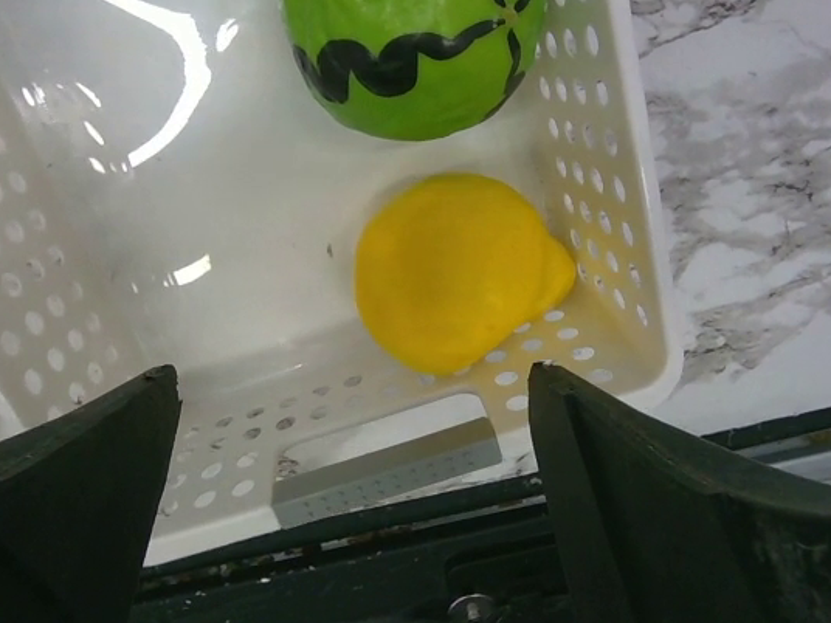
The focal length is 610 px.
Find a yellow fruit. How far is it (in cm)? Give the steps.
Position in the image: (459, 262)
Endpoints: (368, 327), (533, 209)
Size in pixels = sqrt((533 - 368)^2 + (327 - 209)^2) = 203 px
Actual size: about 7.0 cm
Depth = focal length * actual size / size in pixels = 610 * 7.0 / 203 = 21.0 cm
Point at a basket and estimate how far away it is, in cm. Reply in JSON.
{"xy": [121, 189], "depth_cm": 24.3}
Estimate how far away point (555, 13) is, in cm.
18.7
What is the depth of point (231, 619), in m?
0.34
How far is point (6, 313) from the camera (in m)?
0.20
